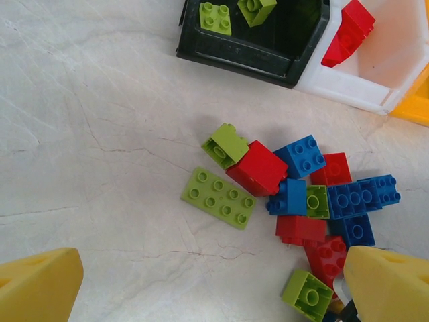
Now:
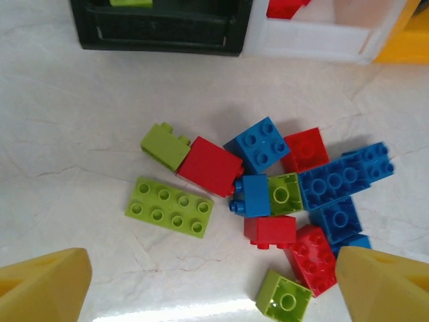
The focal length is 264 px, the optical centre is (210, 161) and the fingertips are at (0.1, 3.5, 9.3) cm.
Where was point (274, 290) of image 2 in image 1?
[302, 284]
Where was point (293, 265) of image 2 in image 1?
[316, 268]
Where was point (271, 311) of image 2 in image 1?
[299, 303]
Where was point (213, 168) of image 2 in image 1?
[265, 167]
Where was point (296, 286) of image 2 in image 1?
[321, 283]
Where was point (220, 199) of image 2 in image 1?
[260, 200]
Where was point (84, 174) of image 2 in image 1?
[150, 157]
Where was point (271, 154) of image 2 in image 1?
[313, 164]
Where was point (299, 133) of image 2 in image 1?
[330, 155]
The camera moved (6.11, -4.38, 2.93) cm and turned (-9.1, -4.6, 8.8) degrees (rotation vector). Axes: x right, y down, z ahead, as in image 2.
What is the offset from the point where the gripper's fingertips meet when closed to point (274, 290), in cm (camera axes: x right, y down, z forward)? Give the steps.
Match in image 1: (302, 284)
Lens distortion: small
Corrected for the turn = (302, 284) rotated by (9.1, 4.6, -8.8) degrees = (335, 223)
Parallax in y = 223 − 290 = -67 px
Pixels from centre = 223 − 161 = 62 px
Depth = (focal length × move down − pixels from centre × move ahead) / parallax = (264 × (-4.38) − 62 × 2.93) / (-67) = (-1156.32 − 181.66) / (-67) = -1337.98 / (-67) = 20.0 cm
Right of the camera = (x − centre x) × depth / focal length = (274 − 210) × 20.0 / 264 = 4.8 cm
Down from the camera = (y − centre y) × depth / focal length = (290 − 161) × 20.0 / 264 = 9.8 cm
Offset = (right, down, depth) − fingertips = (4.8, 9.8, 20.0) − (0.1, 3.5, 9.3) = (4.7, 6.3, 10.7) cm
Would closing now pinch that exact spot? no
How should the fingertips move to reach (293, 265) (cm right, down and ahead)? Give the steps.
Match in image 1: (316, 268)
Lens distortion: small
Corrected for the turn = (316, 268) rotated by (9.1, 4.6, -8.8) degrees = (348, 206)
Parallax in y = 206 − 265 = -59 px
Pixels from centre = 206 − 161 = 45 px
Depth = (focal length × move down − pixels from centre × move ahead) / parallax = (264 × (-4.38) − 45 × 2.93) / (-59) = (-1156.32 − 131.85) / (-59) = -1288.17 / (-59) = 21.8 cm
Right of the camera = (x − centre x) × depth / focal length = (293 − 210) × 21.8 / 264 = 6.9 cm
Down from the camera = (y − centre y) × depth / focal length = (265 − 161) × 21.8 / 264 = 8.6 cm
Offset = (right, down, depth) − fingertips = (6.9, 8.6, 21.8) − (0.1, 3.5, 9.3) = (6.8, 5.1, 12.5) cm
Would closing now pinch that exact spot? no
